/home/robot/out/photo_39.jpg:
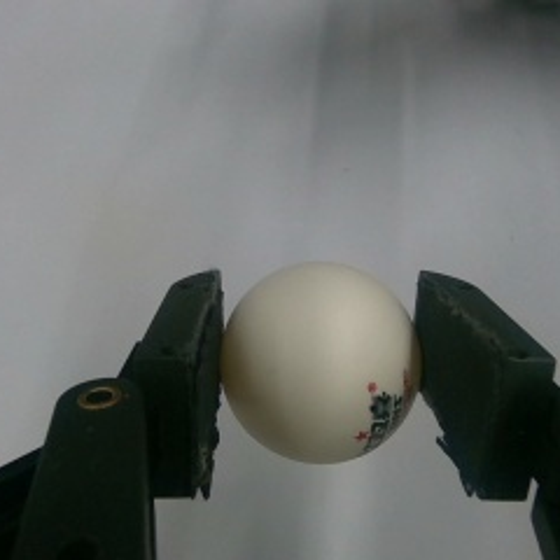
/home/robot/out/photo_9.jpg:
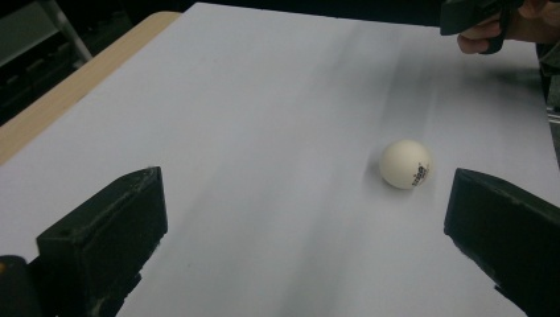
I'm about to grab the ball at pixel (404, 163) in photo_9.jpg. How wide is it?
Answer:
Probably around 3.9 centimeters.
